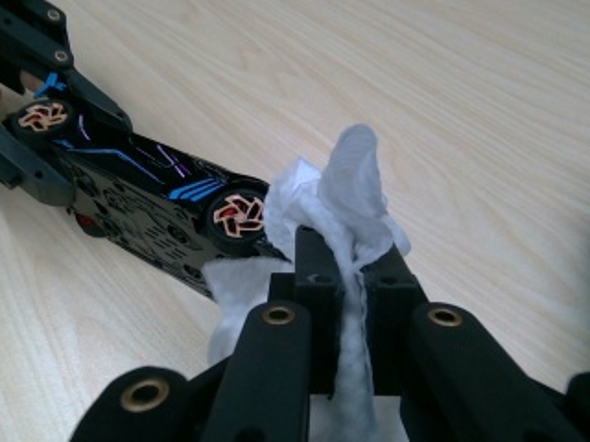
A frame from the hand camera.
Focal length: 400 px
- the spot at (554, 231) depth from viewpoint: 20.2 cm
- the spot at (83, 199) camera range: 17.1 cm
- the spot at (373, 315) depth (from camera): 7.6 cm
